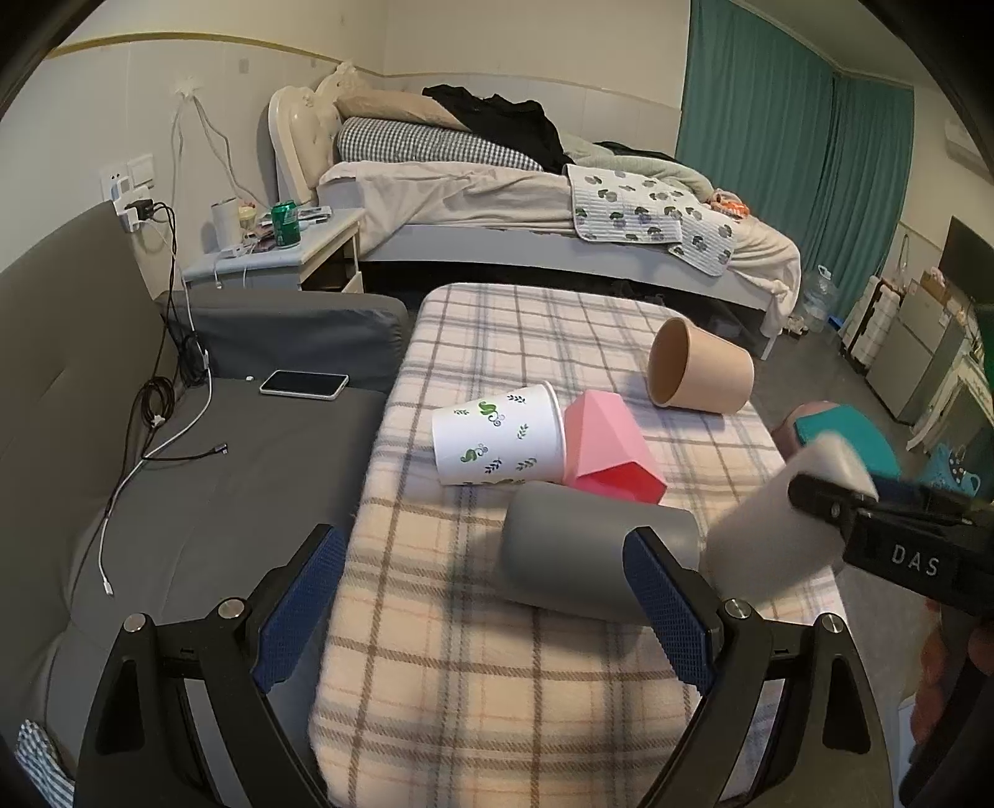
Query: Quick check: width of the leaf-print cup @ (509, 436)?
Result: 5.6 cm
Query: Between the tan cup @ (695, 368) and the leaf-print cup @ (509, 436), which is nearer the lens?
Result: the leaf-print cup
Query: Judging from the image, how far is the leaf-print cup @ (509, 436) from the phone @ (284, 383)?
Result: 55.8 cm
